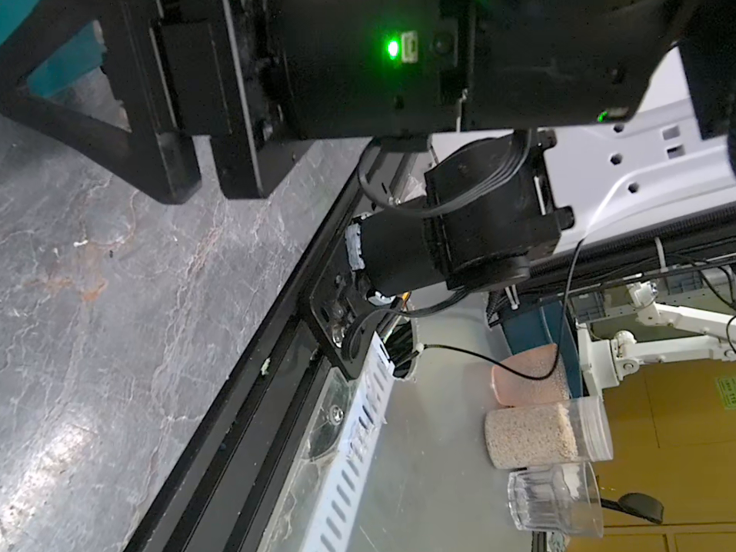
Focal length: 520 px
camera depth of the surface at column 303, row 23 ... 0.151 metres
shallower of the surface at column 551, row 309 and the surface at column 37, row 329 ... The surface at column 37, row 329
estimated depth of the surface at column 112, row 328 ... 0.210 metres
